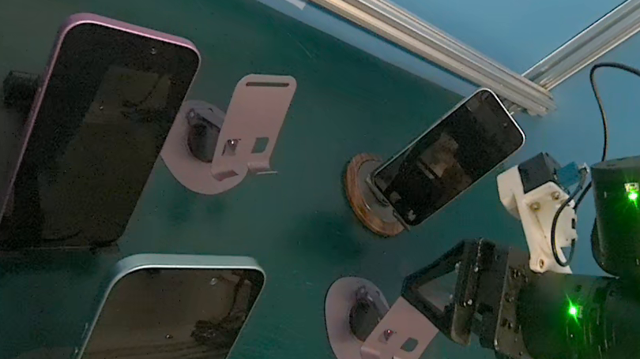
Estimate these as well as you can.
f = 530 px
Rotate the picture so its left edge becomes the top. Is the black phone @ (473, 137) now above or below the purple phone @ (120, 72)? below
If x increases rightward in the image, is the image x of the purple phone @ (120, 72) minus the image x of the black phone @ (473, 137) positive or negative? negative
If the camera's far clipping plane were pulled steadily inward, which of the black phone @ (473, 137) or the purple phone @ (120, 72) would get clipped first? the black phone
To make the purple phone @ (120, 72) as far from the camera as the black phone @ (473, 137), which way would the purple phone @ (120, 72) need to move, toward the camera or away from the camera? away from the camera
